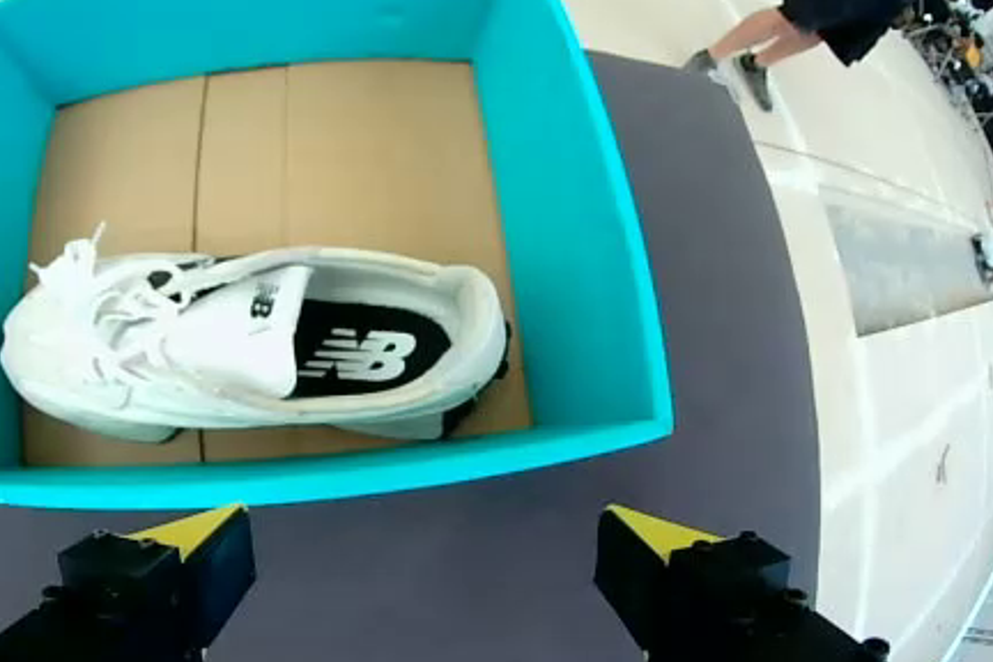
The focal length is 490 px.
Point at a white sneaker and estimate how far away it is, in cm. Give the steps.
Pixel: (143, 348)
Edges: (246, 427), (263, 253)
Apparent span = sqrt((263 - 246)^2 + (427 - 253)^2) = 175 px
Real span ≈ 7.3 cm
Distance from the camera = focal length * real span / apparent span = 490 * 7.3 / 175 = 20.4 cm
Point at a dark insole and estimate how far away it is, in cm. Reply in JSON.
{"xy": [352, 348], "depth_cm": 25.2}
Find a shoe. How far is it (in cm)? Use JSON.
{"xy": [755, 77], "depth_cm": 147.4}
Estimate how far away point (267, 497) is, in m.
0.147
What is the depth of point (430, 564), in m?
0.282
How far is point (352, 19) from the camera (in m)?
0.283
